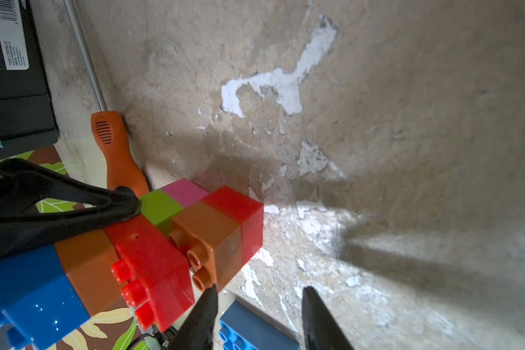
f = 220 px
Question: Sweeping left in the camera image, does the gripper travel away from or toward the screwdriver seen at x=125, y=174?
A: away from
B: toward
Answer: B

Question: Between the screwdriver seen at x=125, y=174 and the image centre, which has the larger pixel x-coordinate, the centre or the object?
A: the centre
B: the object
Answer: A

